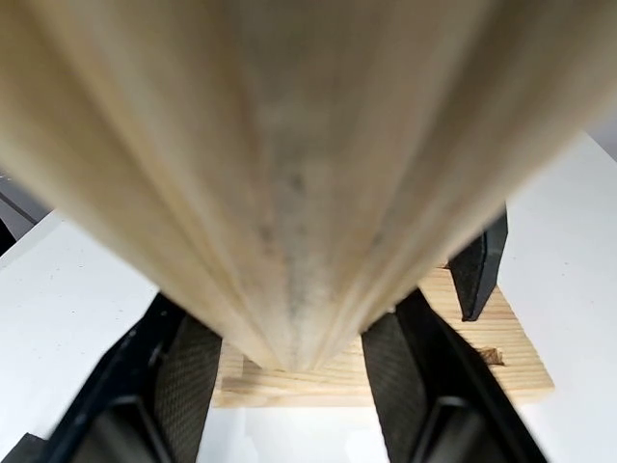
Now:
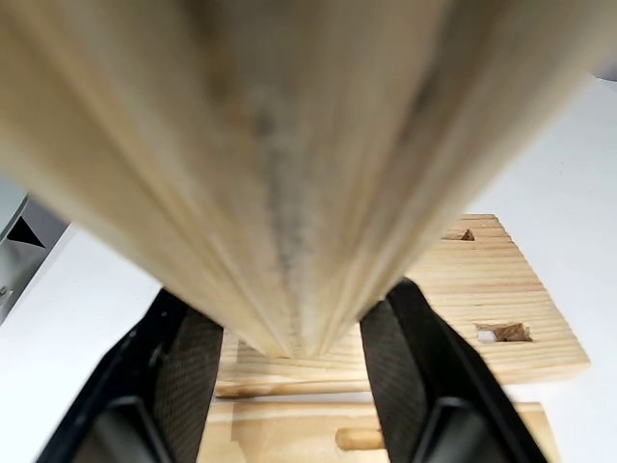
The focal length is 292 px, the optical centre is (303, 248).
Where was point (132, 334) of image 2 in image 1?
on the gripper
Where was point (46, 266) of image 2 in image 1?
out of view
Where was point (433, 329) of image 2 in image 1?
on the gripper
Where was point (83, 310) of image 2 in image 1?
out of view
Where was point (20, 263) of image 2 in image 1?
out of view
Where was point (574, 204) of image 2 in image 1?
[564, 328]
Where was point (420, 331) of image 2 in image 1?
on the gripper
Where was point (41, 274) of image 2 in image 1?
out of view
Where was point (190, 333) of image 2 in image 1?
on the gripper
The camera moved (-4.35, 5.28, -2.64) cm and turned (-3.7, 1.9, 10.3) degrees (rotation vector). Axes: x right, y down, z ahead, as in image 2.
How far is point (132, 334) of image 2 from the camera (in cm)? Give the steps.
In image 1: it moves with the camera, so can't triangulate
Depth by eye ~ 6.4 cm
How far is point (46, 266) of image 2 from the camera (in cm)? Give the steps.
In image 1: out of view, so can't triangulate
Depth by eye ~ 22.7 cm
